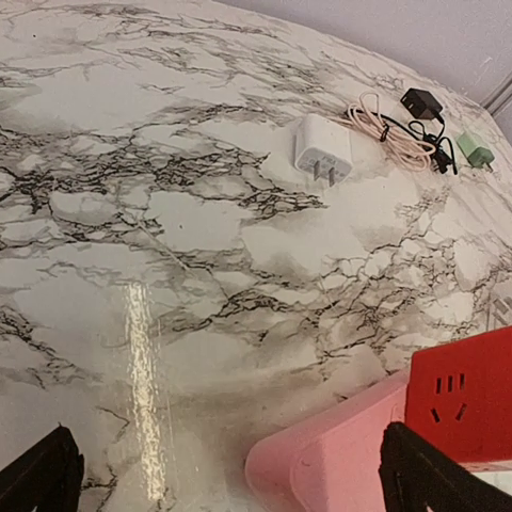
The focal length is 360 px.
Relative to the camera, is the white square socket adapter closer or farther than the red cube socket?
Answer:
farther
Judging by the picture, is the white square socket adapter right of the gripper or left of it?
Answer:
right
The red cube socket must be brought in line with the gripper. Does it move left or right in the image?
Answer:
left
